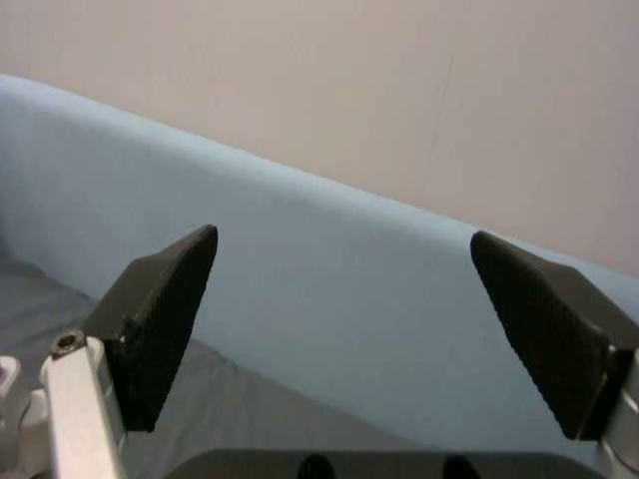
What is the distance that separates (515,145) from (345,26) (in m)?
0.28

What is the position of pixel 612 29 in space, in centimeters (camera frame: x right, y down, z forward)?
(38.2, -20.5, 42.0)

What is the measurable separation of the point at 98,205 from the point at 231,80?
246 mm

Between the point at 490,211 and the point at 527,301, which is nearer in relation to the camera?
the point at 527,301

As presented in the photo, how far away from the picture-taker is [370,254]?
40.4cm

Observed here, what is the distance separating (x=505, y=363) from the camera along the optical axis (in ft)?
1.33

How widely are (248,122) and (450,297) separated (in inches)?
14.30

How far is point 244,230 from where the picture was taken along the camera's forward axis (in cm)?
44.0

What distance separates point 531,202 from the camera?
0.47 meters

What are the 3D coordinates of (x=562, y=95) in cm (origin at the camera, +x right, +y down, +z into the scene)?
(33.6, -15.0, 44.2)

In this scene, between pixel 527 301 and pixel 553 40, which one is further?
pixel 553 40

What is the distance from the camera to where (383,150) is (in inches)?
19.41

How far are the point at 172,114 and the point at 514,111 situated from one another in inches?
21.01

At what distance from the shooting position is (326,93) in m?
0.50

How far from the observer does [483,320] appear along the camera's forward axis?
39.6cm

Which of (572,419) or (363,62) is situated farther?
(363,62)

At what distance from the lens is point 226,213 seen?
17.17 inches

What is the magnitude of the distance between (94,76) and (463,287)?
65.0 cm

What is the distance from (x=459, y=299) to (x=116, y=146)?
482 millimetres

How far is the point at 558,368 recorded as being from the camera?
8.6 cm

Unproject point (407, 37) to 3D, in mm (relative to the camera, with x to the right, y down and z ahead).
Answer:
(130, -221, 467)
